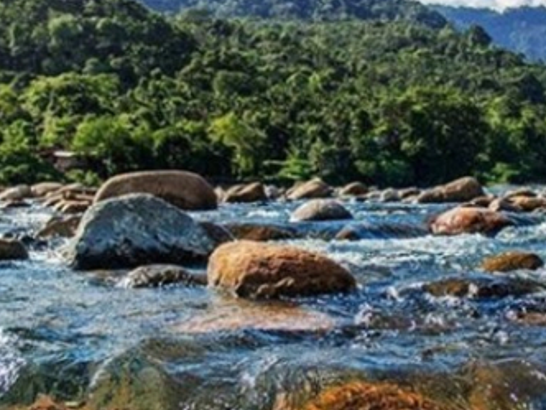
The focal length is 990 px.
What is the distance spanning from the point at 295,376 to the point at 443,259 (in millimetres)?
7219

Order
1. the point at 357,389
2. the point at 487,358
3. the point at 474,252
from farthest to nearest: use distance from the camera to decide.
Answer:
the point at 474,252, the point at 487,358, the point at 357,389

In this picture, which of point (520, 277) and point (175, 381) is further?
point (520, 277)

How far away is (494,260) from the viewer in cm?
1224

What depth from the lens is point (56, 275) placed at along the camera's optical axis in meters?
12.6

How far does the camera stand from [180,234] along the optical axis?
1383 cm

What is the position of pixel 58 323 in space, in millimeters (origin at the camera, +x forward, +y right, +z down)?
(8947, -1912, 1059)

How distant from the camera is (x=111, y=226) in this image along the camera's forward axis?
1350cm

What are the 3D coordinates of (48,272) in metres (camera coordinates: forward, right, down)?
(12.96, -2.89, 0.87)

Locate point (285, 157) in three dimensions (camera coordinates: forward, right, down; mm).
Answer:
(78596, 994, -3747)

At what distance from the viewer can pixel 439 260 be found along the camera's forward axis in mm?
13424

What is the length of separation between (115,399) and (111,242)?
6981mm

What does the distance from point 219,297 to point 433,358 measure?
11.6ft

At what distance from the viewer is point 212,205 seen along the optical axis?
2640 centimetres

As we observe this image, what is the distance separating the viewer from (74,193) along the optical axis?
1338 inches

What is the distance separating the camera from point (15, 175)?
63212 mm

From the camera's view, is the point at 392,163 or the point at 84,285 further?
the point at 392,163

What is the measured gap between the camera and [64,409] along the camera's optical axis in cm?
592

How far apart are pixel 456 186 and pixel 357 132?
45.9 m

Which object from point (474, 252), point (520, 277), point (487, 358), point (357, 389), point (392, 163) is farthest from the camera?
point (392, 163)

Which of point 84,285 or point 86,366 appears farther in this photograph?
point 84,285

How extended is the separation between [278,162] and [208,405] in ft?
229

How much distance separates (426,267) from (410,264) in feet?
1.37
